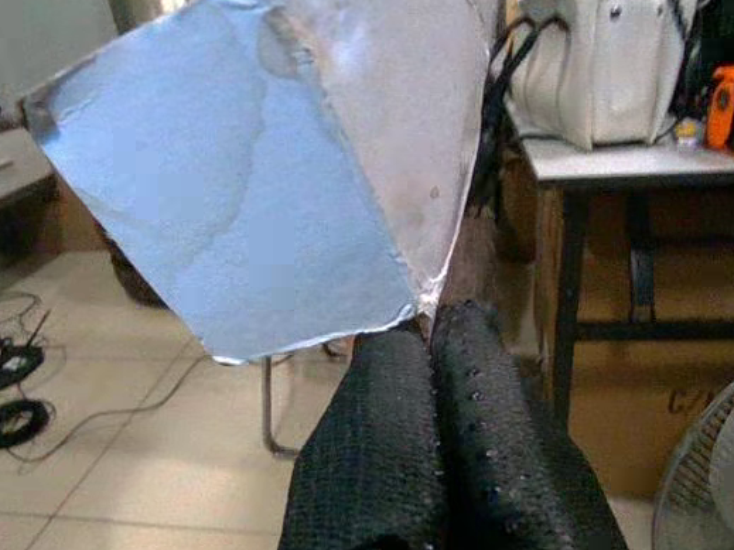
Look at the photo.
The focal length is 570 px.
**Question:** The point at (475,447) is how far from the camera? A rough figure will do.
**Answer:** 0.06 m.

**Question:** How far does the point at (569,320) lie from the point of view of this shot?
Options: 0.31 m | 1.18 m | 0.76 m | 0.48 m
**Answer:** 0.76 m

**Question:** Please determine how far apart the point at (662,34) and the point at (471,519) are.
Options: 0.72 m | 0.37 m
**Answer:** 0.72 m

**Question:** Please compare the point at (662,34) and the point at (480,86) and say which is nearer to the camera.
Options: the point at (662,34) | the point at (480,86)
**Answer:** the point at (480,86)

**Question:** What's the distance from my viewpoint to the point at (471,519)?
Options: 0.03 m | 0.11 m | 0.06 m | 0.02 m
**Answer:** 0.06 m

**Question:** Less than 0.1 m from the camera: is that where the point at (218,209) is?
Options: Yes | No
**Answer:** Yes

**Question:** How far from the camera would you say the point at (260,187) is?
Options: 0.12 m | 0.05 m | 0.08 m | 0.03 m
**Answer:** 0.08 m

